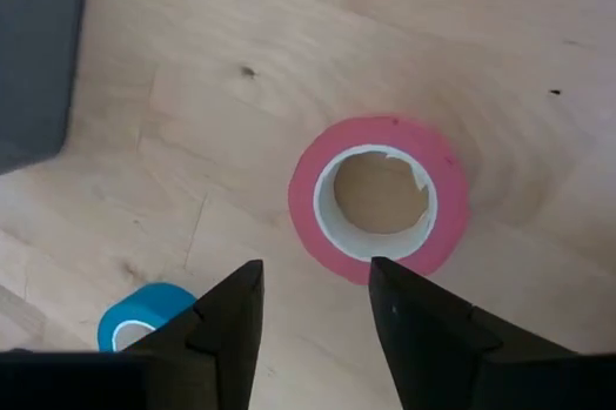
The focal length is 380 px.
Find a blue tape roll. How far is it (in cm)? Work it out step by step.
Location: (141, 316)
Endpoints: (96, 341), (180, 287)
Size in pixels = sqrt((180 - 96)**2 + (341 - 287)**2) = 100 px
Physical size ~ 5.5 cm
Distance = focal length * physical size / size in pixels = 380 * 5.5 / 100 = 20.9 cm
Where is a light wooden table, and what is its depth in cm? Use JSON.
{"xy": [536, 270], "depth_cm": 14.1}
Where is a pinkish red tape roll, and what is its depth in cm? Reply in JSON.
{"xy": [379, 196], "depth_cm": 15.5}
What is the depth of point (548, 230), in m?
0.136
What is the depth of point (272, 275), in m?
0.185
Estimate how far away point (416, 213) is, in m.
0.151
